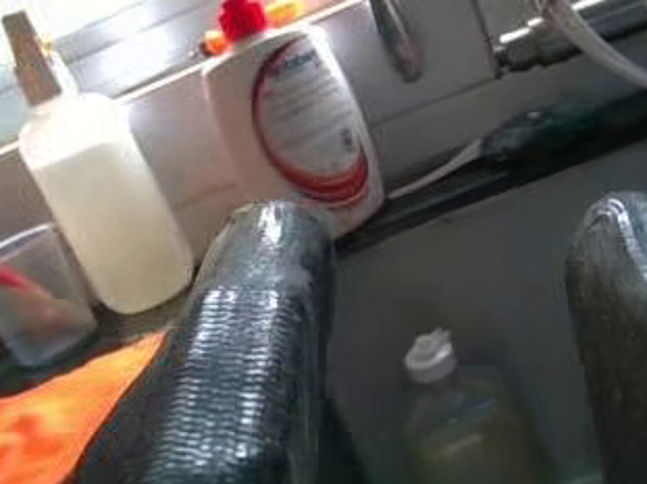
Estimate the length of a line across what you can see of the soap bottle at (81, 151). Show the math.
True size ≈ 19.6 cm
Endpoints: (15, 18), (158, 304)
Apparent size = sqrt((158 - 15)^2 + (304 - 18)^2) = 320 px
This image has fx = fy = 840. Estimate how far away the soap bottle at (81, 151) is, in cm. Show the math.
Depth = focal length * true size / apparent size = 840 * 19.6 / 320 = 51.5 cm
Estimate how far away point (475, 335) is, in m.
0.53
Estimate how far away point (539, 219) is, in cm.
51.0
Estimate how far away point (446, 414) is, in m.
0.48
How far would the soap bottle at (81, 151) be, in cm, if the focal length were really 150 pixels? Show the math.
Depth = focal length * true size / apparent size = 150 * 19.6 / 320 = 9.2 cm
